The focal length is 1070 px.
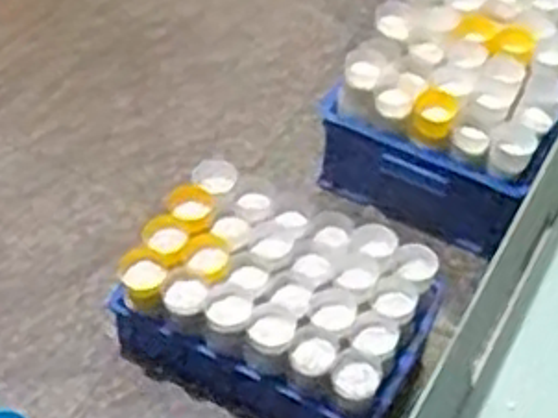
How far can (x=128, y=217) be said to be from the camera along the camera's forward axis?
1.642m

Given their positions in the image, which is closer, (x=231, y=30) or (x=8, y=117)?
(x=8, y=117)

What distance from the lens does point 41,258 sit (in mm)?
1580

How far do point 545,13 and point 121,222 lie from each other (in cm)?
72.7

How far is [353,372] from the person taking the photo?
50.98 inches

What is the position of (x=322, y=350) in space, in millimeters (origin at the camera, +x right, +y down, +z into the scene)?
(53, 172, 1311)

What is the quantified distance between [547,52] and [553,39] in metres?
0.022

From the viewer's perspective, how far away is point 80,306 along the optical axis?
5.019 feet

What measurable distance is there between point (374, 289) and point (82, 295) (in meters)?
0.436

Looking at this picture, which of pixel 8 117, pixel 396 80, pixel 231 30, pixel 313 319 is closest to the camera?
pixel 313 319

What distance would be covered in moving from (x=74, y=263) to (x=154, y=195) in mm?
172

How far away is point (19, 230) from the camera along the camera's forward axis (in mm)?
1606

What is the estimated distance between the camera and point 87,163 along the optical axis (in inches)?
67.21

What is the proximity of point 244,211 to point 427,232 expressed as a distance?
1.020 ft

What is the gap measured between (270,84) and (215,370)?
0.589 m

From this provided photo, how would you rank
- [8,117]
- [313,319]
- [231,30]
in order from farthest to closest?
[231,30] > [8,117] > [313,319]

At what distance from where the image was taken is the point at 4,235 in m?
1.601

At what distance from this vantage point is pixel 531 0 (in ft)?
5.404

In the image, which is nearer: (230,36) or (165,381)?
(165,381)

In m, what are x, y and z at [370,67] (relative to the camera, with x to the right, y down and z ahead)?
(0.133, -0.205, 1.545)

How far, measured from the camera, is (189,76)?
1806 millimetres

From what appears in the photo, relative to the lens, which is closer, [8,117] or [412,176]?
[412,176]

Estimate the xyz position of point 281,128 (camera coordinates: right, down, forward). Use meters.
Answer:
(0.005, -0.131, 1.742)
